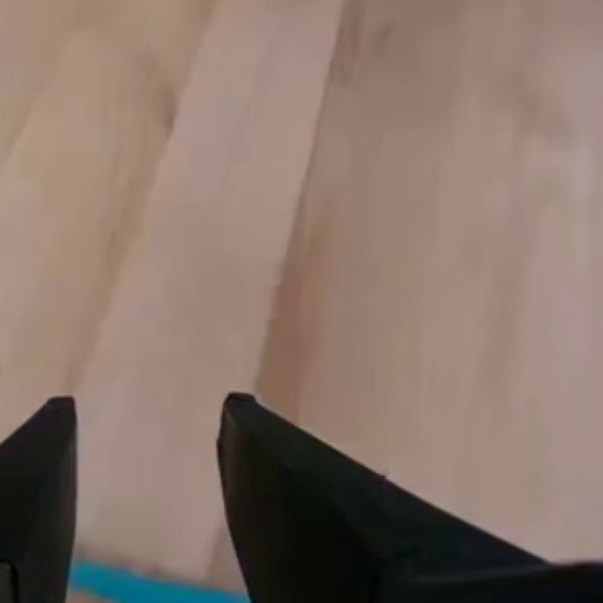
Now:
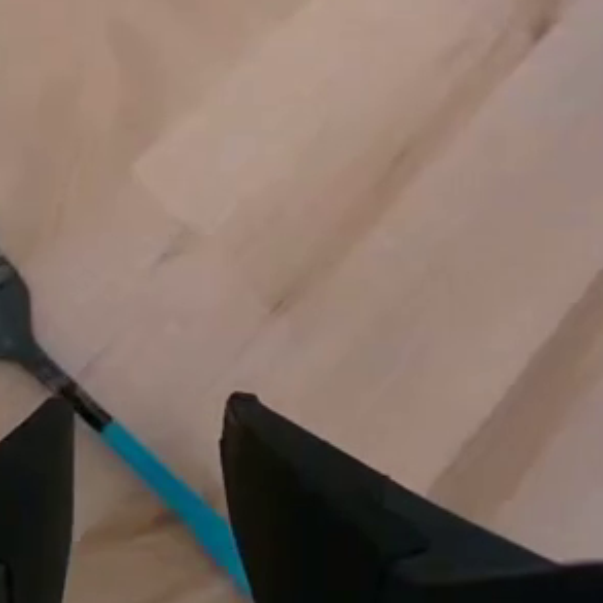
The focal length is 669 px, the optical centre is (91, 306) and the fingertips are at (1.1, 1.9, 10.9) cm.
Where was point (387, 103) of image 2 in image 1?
[86, 213]
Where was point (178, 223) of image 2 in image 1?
out of view
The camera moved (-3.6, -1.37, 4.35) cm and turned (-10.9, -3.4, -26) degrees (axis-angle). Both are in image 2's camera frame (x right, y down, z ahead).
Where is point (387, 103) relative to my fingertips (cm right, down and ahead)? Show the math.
In image 1: (86, 213)
Lens distortion: small
Corrected for the turn = (86, 213) rotated by (10.9, 3.4, 26) degrees = (198, 99)
Disparity in x = 198 − 387 = -189 px
Pixels from centre = 198 − 91 = 107 px
Depth = (focal length × move right − pixels from centre × move ahead) / disparity = (669 × (-3.6) − 107 × 4.35) / (-189) = (-2408.4 − 465.45) / (-189) = -2873.85 / (-189) = 15.2 cm
Right of the camera = (x − centre x) × depth / focal length = (387 − 91) × 15.2 / 669 = 6.7 cm
Down from the camera = (y − centre y) × depth / focal length = (103 − 306) × 15.2 / 669 = -4.6 cm
From the fingertips = (right, down, depth) − fingertips = (6.7, -4.6, 15.2) − (1.1, 1.9, 10.9) = (5.6, -6.5, 4.3) cm
Is that point where the fingertips would close? no
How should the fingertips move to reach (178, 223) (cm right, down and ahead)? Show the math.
In image 1: out of view, so can't triangulate
Depth ≈ 13.8 cm
Right of the camera = (x − centre x) × depth / focal length = (178 − 91) × 13.8 / 669 = 1.8 cm
Down from the camera = (y − centre y) × depth / focal length = (223 − 306) × 13.8 / 669 = -1.7 cm
From the fingertips = (right, down, depth) − fingertips = (1.8, -1.7, 13.8) − (1.1, 1.9, 10.9) = (0.7, -3.6, 2.9) cm
Is that point where the fingertips would close? no
